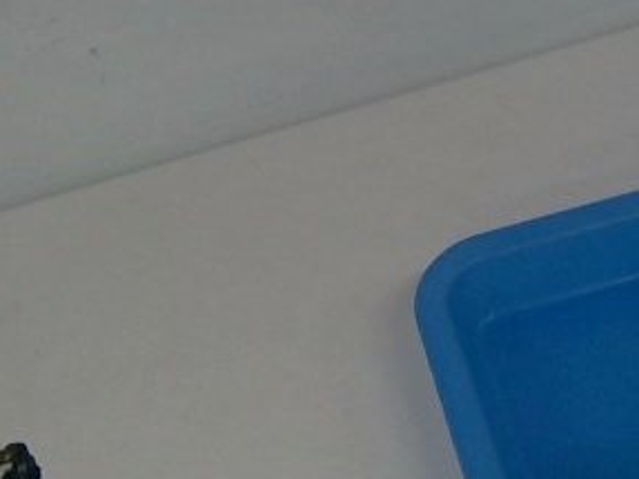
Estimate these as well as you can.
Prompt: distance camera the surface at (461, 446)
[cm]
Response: It's roughly 31.8 cm from the lens.

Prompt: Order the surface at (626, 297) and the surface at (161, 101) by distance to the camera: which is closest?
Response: The surface at (626, 297) is closer to the camera.

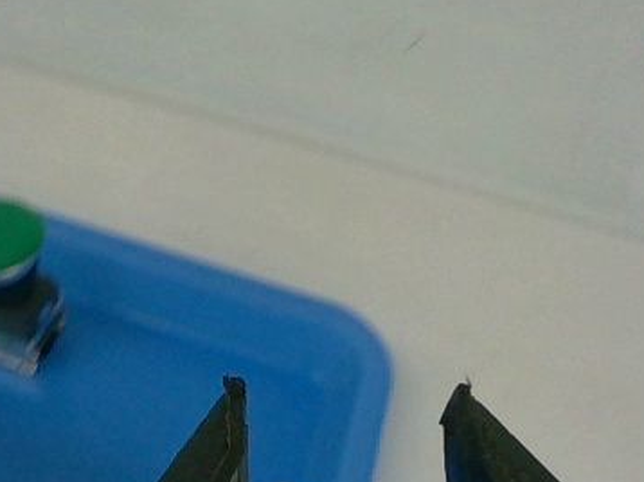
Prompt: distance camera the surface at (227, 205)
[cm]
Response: It's roughly 42.6 cm from the lens.

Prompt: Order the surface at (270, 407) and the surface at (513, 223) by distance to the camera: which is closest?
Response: The surface at (270, 407) is closer to the camera.

